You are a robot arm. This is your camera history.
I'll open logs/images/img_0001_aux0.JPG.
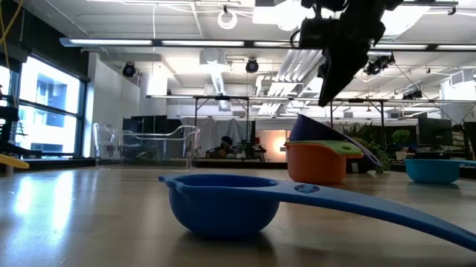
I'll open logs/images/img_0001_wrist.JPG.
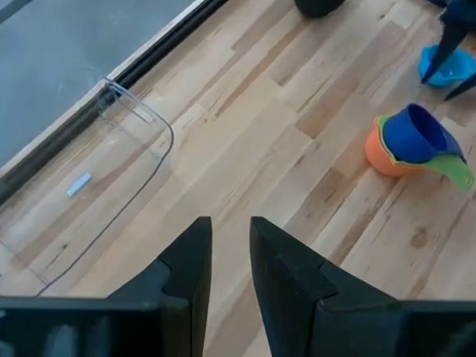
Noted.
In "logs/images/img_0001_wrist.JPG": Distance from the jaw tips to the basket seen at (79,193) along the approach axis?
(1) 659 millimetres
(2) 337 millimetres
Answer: (2)
